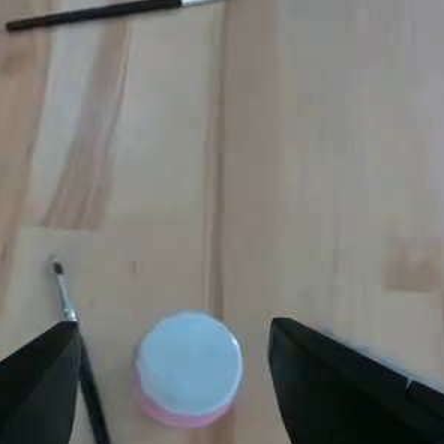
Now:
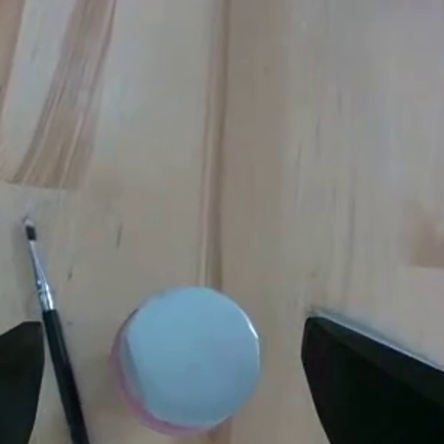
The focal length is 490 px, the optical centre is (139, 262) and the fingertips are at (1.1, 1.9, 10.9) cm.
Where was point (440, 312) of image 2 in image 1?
[414, 331]
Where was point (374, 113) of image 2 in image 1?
[353, 155]
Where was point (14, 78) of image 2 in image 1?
[41, 137]
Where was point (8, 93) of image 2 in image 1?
[36, 150]
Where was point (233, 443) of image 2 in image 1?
out of view
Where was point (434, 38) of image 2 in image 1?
[406, 88]
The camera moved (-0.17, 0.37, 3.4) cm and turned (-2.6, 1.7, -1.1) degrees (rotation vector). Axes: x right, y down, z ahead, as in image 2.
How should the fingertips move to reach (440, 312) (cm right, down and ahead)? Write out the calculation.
In image 1: (414, 331)
Lens distortion: small
With the camera's turn undone = (414, 331) rotated by (2.6, -1.7, 1.1) degrees = (393, 313)
Parallax in x = 393 - 440 = -47 px
Pixels from centre = 393 - 139 = 254 px
Depth = (focal length * move right - pixels from centre * move ahead) / parallax = (490 * (-0.17) - 254 * 3.4) / (-47) = (-83.3 - 863.6) / (-47) = -946.9 / (-47) = 20.1 cm
Right of the camera ≈ 12.5 cm
Down from the camera ≈ 2.1 cm
From the fingertips = (right, down, depth) - fingertips = (12.5, 2.1, 20.1) - (1.1, 1.9, 10.9) = (11.4, 0.2, 9.2) cm
Between the fingers? no
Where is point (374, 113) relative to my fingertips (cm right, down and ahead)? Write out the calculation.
In image 1: (353, 155)
Lens distortion: small
With the camera's turn undone = (353, 155) rotated by (2.6, -1.7, 1.1) degrees = (340, 137)
Parallax in x = 340 - 374 = -34 px
Pixels from centre = 340 - 139 = 201 px
Depth = (focal length * move right - pixels from centre * move ahead) / parallax = (490 * (-0.17) - 201 * 3.4) / (-34) = (-83.3 - 683.4) / (-34) = -766.7 / (-34) = 22.6 cm
Right of the camera = (x - centre x) * depth / focal length = (374 - 139) * 22.6 / 490 = 10.8 cm
Down from the camera = (y - centre y) * depth / focal length = (113 - 262) * 22.6 / 490 = -6.9 cm
From the fingertips = (right, down, depth) - fingertips = (10.8, -6.9, 22.6) - (1.1, 1.9, 10.9) = (9.7, -8.8, 11.7) cm
Between the fingers? no
